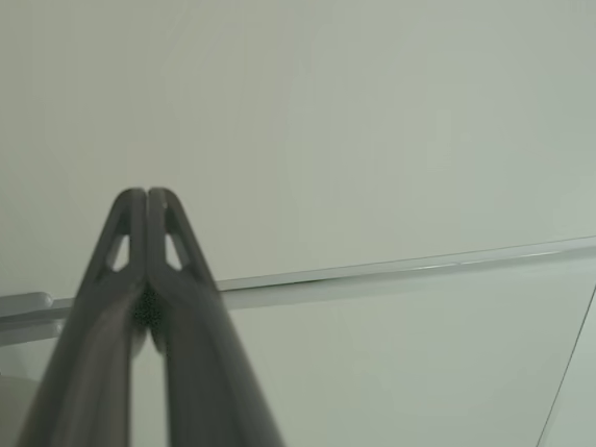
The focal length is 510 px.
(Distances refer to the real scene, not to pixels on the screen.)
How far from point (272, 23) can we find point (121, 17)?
20.1 cm

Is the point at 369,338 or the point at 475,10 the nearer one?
the point at 475,10

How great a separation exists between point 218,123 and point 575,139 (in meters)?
0.536

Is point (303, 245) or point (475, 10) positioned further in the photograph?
point (303, 245)

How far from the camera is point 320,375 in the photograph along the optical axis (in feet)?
3.770

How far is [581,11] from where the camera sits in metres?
0.748

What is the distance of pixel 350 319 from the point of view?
105.9 centimetres

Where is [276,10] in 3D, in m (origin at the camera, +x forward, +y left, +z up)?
(0.661, 0.024, 0.279)

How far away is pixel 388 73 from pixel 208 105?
254mm

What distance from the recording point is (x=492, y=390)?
126.3cm

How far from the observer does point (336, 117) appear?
0.782 metres

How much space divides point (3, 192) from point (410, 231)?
0.682 metres

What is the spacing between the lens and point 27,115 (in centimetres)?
66.6

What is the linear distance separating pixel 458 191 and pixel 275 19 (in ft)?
1.387

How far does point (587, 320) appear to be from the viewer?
1.150 m

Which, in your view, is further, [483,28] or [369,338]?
[369,338]

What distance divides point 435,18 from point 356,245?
39.6cm

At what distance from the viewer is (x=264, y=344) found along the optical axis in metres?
1.064

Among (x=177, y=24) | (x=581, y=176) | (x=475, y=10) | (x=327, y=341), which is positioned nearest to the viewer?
(x=177, y=24)

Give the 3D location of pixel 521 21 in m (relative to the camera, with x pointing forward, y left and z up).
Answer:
(0.741, -0.291, 0.270)

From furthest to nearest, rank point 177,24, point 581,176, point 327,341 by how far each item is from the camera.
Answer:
1. point 327,341
2. point 581,176
3. point 177,24

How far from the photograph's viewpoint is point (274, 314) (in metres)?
1.022

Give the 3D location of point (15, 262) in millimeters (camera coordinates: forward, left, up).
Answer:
(828, 493, -75)
